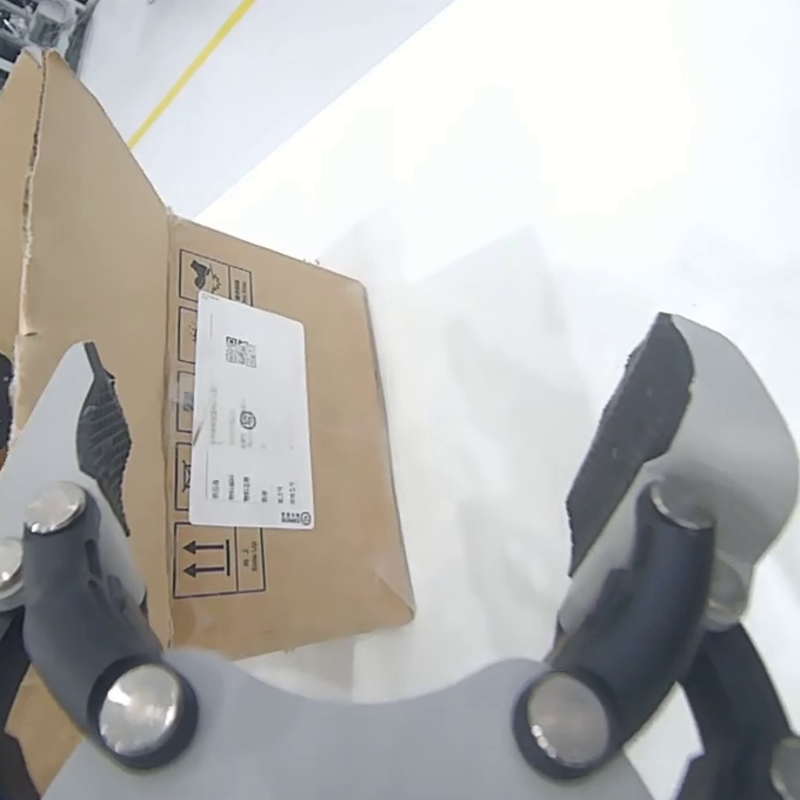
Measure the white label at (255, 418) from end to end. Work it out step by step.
Real span ≈ 12.9 cm
Edges: (251, 526), (260, 309)
Apparent span = √((260 − 251)² + (526 − 309)²) = 217 px
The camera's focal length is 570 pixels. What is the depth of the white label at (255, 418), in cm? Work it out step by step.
Depth = focal length × real span ÷ apparent span = 570 × 12.9 ÷ 217 = 33.9 cm
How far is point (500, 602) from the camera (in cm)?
29.5
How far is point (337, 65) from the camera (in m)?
1.711
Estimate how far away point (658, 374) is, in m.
0.090
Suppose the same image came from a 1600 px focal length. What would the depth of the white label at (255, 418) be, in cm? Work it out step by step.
Depth = focal length × real span ÷ apparent span = 1600 × 12.9 ÷ 217 = 95.1 cm
